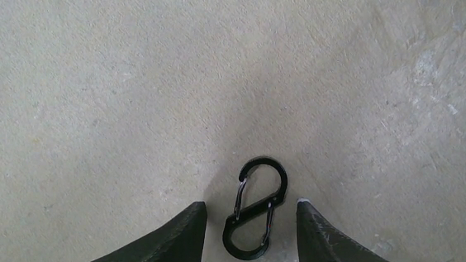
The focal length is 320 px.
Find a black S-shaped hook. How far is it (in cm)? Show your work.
Location: (241, 216)
Edges: (241, 258), (270, 157)
Apparent span = sqrt((270 - 241)**2 + (258 - 157)**2) = 105 px
Actual span ~ 5.2 cm
Depth = focal length * actual span / apparent span = 320 * 5.2 / 105 = 15.8 cm
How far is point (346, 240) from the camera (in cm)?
9.6
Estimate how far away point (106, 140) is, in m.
0.149
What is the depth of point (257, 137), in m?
0.147
